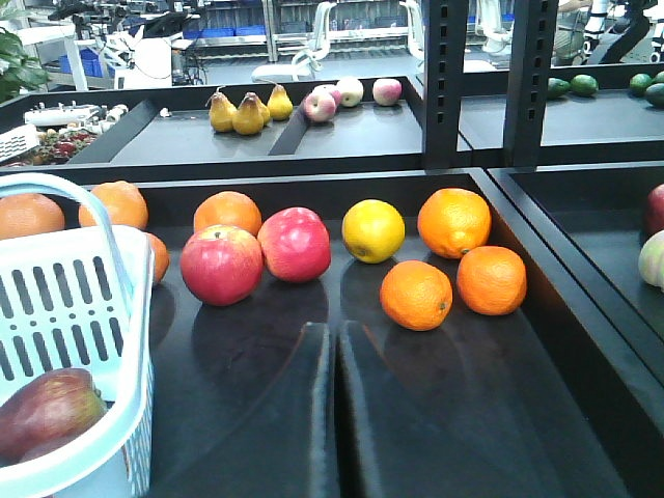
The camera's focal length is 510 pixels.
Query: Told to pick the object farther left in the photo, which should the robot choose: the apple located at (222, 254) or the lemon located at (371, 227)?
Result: the apple
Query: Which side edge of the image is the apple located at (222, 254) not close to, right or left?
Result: right
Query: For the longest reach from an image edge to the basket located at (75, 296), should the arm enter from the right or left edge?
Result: right
